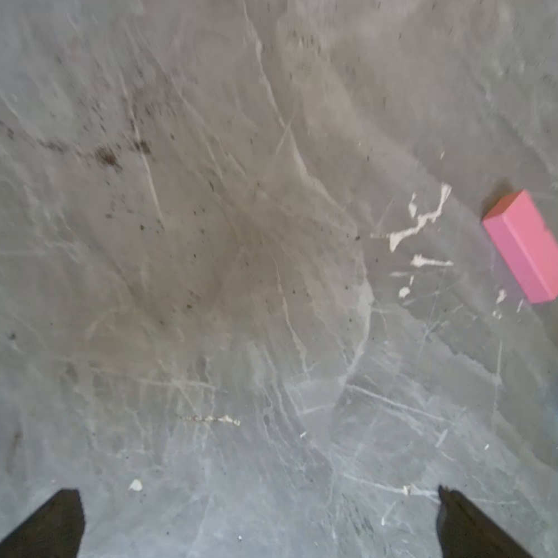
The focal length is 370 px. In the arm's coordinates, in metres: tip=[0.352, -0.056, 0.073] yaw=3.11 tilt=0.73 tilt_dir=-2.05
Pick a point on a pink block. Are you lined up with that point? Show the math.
Pink block: pixel (514, 223)
Going straight down, the gripper lands at: (196, 458)
Gap right in the image ≈ 0.182 m
Gap up in the image ≈ 0.112 m
Image right, in the arm's axes = (cos(yaw), sin(yaw)) = (cos(3.11), sin(3.11)) = (-1.000, 0.032)
Image up, in the arm's axes = (-sin(yaw), cos(yaw)) = (-0.032, -1.000)
Move = gap right × image right + gap up × image up = 0.182 × (-1.000, 0.032) + 0.112 × (-0.032, -1.000) = (-0.186, -0.106) m
Goal = tip + move = (0.352, -0.056) + (-0.186, -0.106) = (0.166, -0.162) m
Length of the move = √((-0.186)² + (-0.106)²) = 0.214 m
Lined up (within 0.02 m)? 0.214 ≥ 0.02, so no
